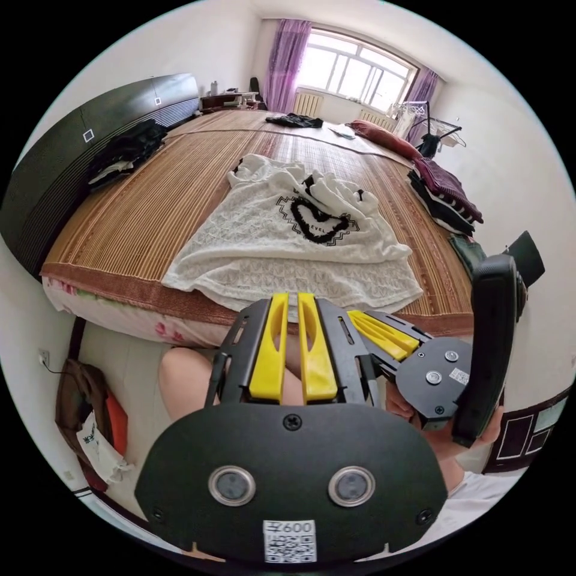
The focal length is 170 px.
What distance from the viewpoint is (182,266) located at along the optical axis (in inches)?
13.68

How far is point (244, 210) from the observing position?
45.1cm

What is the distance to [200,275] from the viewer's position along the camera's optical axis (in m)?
0.35

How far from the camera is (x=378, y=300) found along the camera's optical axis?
0.39m

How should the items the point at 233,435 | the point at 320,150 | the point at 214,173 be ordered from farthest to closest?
the point at 320,150, the point at 214,173, the point at 233,435

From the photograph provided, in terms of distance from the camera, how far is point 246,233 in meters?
0.41

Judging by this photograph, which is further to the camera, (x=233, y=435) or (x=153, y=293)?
(x=153, y=293)

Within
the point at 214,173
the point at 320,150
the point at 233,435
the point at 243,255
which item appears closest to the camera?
the point at 233,435

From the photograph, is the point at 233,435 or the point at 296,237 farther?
the point at 296,237

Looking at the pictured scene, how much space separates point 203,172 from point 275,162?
300 mm

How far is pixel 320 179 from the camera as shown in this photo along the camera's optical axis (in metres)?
0.44

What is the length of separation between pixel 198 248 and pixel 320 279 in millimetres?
308

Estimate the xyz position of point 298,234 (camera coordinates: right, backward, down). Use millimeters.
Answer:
(23, -431, -155)

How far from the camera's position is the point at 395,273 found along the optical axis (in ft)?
1.43

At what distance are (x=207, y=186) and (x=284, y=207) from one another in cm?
30.2

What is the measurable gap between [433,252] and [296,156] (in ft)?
2.45

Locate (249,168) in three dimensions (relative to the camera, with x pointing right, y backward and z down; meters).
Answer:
(-0.153, -0.527, -0.471)

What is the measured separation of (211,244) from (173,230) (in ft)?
0.50

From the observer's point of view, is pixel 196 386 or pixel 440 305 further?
pixel 440 305

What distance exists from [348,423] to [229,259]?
38.3 cm

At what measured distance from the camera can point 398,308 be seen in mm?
388

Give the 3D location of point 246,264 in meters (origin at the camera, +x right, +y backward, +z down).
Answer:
(-0.097, -0.372, -0.067)

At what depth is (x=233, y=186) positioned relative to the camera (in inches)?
19.21
